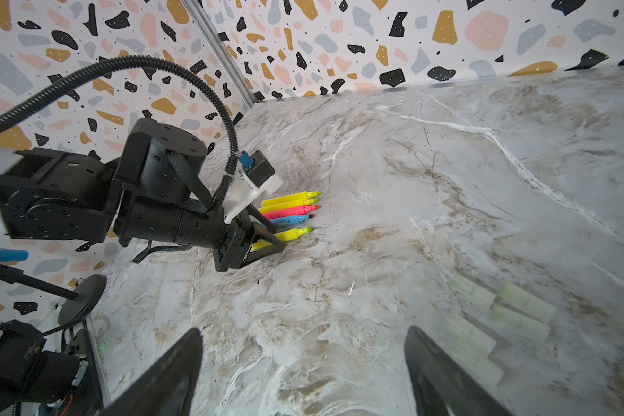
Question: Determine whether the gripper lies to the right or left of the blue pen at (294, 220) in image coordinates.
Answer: right

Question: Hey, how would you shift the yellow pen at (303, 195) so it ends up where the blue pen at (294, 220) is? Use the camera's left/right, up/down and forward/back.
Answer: 0.016 m left / 0.039 m down / 0.022 m back

